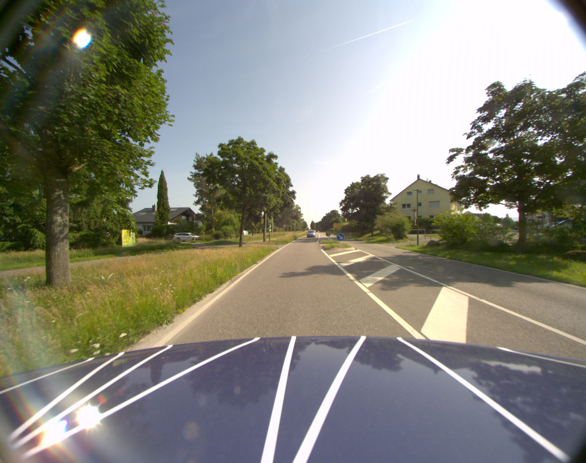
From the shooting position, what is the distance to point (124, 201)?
19.8 ft

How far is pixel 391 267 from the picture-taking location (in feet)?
27.8

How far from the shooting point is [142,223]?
44527 millimetres

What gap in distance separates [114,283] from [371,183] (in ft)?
100

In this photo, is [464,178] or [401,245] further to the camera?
[401,245]

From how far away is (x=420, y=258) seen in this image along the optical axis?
11.5 metres

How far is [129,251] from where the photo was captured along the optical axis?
46.5 ft

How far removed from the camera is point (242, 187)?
17.8m

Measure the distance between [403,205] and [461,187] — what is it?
4104 centimetres

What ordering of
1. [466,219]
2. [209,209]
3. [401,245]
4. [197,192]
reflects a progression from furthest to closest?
[197,192], [209,209], [401,245], [466,219]

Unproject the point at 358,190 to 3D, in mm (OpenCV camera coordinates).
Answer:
(10707, -7220, 34179)

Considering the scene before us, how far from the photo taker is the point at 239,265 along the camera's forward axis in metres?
8.72

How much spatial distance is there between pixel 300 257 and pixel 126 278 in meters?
8.28

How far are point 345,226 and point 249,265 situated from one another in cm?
5217

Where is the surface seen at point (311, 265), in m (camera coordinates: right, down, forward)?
(0.81, 1.48, 9.78)

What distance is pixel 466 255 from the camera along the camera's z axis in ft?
39.1

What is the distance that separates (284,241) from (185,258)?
52.7 ft

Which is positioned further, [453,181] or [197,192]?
[197,192]

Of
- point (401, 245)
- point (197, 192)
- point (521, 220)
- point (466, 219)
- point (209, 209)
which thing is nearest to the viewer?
point (521, 220)

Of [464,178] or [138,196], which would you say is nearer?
[138,196]

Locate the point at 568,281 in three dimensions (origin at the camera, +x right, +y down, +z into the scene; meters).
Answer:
(8.23, 1.42, 6.17)

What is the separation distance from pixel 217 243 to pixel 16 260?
15.3m

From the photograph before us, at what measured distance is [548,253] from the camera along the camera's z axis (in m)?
10.1
